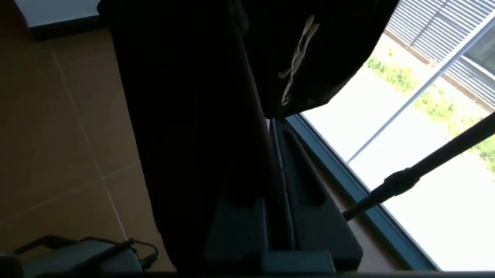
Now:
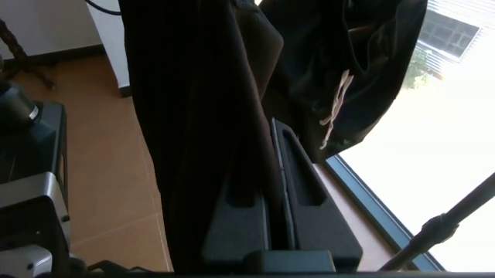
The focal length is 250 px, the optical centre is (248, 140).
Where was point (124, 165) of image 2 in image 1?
[55, 125]
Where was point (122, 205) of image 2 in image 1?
[60, 171]
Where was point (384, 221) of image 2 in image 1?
[331, 166]
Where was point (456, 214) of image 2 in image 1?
[421, 168]
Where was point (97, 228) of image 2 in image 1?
[31, 200]
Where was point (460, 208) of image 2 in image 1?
[425, 164]
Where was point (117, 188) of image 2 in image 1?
[50, 153]
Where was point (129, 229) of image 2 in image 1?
[73, 197]
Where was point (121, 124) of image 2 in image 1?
[42, 76]
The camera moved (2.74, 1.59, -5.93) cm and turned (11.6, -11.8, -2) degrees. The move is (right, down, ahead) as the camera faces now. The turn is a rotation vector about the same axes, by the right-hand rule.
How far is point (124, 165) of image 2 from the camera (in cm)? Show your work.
Same point in image 1: (55, 125)
Lens distortion: small
Corrected for the turn = (55, 125) rotated by (-11.6, 11.8, 2) degrees = (126, 170)
Shift in y = 170 - 165 = 5 px, too small to triangulate
Depth ≈ 139.3 cm
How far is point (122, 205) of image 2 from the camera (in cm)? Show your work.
Same point in image 1: (60, 171)
Lens distortion: small
Corrected for the turn = (60, 171) rotated by (-11.6, 11.8, 2) degrees = (123, 212)
Shift in y = 212 - 205 = 7 px, too small to triangulate
Depth ≈ 122.7 cm
